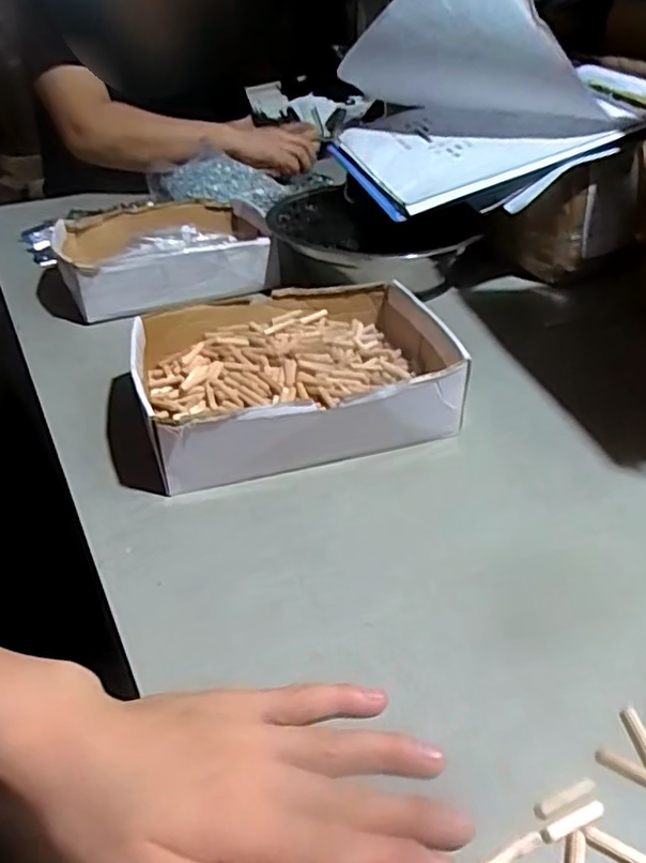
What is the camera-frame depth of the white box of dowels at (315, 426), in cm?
54.9
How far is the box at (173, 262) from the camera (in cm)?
78.5
